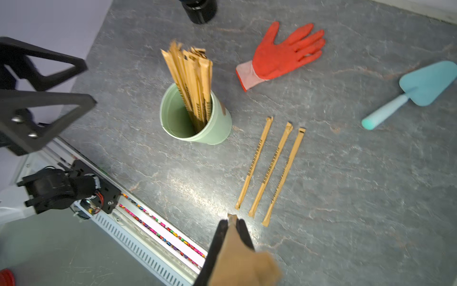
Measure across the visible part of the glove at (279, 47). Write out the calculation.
Actual span ≈ 19.9 cm
Edge pixels: (236, 68), (308, 34)
Span in pixels = √((308 - 236)² + (68 - 34)²) = 80 px
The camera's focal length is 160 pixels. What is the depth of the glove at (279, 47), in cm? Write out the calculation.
Distance = focal length × actual span / span in pixels = 160 × 19.9 / 80 = 39.8 cm
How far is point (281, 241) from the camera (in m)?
0.379
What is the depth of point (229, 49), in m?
0.447
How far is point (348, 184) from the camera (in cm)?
36.3
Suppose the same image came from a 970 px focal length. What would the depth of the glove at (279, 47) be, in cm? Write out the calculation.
Distance = focal length × actual span / span in pixels = 970 × 19.9 / 80 = 241.3 cm
